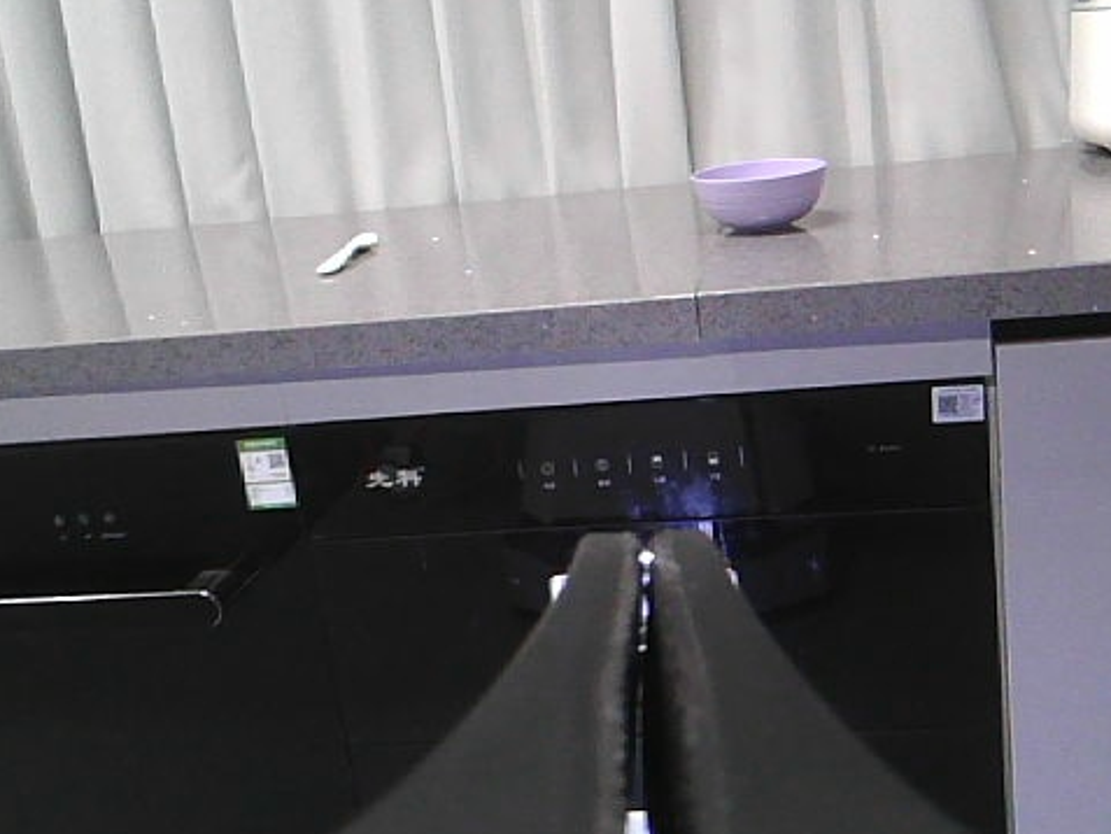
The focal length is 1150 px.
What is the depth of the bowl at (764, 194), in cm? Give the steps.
Actual size ≈ 11.5 cm
Opposite edges: (699, 201), (819, 189)
Size in the image = √((819 - 699)² + (201 - 189)²) = 121 px
Distance from the camera = focal length × actual size / size in the image = 1150 × 11.5 / 121 = 109.3 cm
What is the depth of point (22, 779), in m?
1.126
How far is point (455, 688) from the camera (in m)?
1.046
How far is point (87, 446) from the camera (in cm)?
102.3
